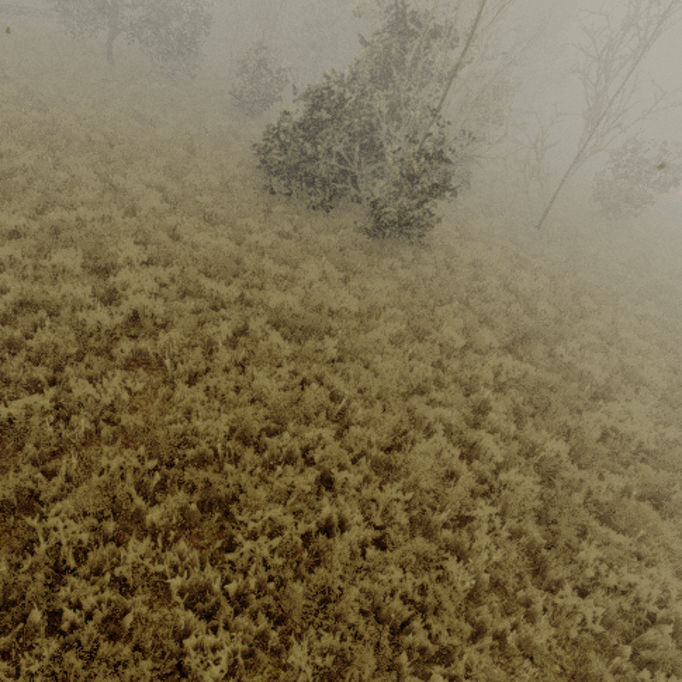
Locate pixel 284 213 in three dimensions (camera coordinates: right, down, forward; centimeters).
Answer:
(-168, -381, 1309)

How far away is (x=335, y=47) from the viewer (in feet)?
100

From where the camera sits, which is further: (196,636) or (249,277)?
(249,277)

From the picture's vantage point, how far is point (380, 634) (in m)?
4.81

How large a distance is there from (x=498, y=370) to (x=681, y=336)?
26.0 ft

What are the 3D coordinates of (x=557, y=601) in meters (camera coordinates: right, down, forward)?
(2.38, 2.86, 5.23)

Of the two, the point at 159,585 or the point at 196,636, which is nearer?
the point at 196,636

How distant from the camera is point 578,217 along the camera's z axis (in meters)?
23.0

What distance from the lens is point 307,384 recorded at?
7.37 metres

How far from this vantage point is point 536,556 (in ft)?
20.3

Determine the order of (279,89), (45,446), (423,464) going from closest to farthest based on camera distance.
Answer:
(45,446), (423,464), (279,89)

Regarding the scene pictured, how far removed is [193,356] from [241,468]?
6.65 feet

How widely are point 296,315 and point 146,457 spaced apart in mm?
4290

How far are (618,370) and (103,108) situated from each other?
18815 mm

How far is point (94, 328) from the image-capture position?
21.8 feet

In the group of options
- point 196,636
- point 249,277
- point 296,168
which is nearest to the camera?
point 196,636

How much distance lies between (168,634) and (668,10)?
855 inches

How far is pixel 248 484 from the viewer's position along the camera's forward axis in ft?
15.9

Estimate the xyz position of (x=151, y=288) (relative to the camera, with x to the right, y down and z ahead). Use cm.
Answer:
(-330, -91, 762)

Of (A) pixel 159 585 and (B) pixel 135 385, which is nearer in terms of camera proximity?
(A) pixel 159 585

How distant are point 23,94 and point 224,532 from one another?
57.8 ft

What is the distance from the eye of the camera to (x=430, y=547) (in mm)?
5158

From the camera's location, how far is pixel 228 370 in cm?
718
